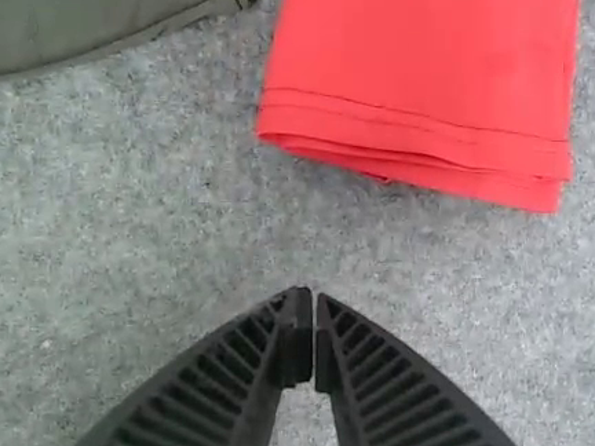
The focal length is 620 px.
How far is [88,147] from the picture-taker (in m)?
0.254

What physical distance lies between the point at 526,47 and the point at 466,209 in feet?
0.262

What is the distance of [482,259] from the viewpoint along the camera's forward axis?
296 mm

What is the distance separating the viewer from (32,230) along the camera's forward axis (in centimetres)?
25.0

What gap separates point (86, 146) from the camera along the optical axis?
0.253 meters

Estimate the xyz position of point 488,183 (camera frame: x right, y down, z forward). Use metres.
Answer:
(0.084, -0.017, 0.269)

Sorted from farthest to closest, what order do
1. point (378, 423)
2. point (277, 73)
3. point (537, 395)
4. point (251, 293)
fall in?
point (537, 395), point (251, 293), point (277, 73), point (378, 423)

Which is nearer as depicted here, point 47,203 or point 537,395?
point 47,203

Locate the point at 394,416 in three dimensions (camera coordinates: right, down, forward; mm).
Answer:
(15, 29, 94)

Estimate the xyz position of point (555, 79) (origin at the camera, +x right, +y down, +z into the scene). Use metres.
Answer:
(0.120, -0.067, 0.278)

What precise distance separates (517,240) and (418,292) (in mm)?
59

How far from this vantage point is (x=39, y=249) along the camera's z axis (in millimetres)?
250

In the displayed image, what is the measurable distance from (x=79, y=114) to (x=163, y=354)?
0.101 metres

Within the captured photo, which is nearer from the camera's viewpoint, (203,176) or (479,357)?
(203,176)

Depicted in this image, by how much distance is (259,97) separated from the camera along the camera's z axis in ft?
0.883

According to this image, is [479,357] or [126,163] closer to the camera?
[126,163]

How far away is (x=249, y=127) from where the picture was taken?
268mm

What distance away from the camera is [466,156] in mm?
261

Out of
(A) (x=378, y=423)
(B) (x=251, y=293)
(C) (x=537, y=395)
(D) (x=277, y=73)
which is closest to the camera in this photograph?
(A) (x=378, y=423)

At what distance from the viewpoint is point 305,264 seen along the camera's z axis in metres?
0.275

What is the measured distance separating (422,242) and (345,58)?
9.5 cm

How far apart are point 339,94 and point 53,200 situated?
0.389ft

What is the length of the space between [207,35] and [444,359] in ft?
0.597
